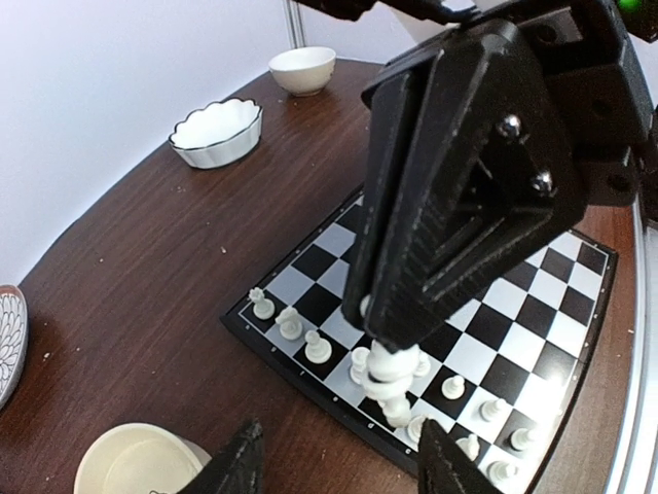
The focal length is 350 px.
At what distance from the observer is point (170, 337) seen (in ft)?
0.965

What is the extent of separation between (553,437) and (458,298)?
0.650 ft

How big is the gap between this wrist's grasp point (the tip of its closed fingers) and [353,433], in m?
0.157

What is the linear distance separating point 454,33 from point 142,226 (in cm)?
42.1

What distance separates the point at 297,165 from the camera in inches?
16.98

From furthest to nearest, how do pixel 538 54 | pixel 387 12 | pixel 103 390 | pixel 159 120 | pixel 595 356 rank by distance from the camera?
pixel 387 12 > pixel 159 120 > pixel 103 390 > pixel 595 356 > pixel 538 54

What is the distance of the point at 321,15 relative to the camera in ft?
2.189

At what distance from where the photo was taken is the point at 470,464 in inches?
2.60

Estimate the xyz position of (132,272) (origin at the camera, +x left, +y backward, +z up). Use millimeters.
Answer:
(237, -350, -17)

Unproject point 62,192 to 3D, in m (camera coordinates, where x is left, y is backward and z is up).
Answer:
(0.427, -0.412, 0.099)

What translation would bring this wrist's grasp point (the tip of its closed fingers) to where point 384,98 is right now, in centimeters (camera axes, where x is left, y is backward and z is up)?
(-1.4, -1.3, 10.6)

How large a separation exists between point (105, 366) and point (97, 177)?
1.108 ft

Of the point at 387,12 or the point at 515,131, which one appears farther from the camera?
the point at 387,12

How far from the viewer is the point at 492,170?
9.4 centimetres

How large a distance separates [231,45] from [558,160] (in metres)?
0.700

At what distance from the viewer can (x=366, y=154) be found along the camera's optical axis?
0.430 m

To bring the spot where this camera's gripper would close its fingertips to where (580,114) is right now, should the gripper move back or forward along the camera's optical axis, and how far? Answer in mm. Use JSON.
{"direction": "back", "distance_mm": 17}

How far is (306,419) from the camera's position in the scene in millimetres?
240

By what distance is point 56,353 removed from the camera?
0.290 m

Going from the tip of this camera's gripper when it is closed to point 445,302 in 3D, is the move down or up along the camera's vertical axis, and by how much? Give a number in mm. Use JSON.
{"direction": "up", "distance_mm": 41}

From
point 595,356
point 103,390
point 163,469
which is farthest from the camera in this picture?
point 103,390

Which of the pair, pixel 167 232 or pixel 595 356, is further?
pixel 167 232

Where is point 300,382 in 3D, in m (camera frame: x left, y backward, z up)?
(0.028, -0.243, -0.092)

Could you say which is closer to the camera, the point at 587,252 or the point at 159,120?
the point at 587,252

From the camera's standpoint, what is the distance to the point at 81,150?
1.374ft

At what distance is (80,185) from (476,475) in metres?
0.600

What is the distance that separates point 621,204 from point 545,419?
0.613ft
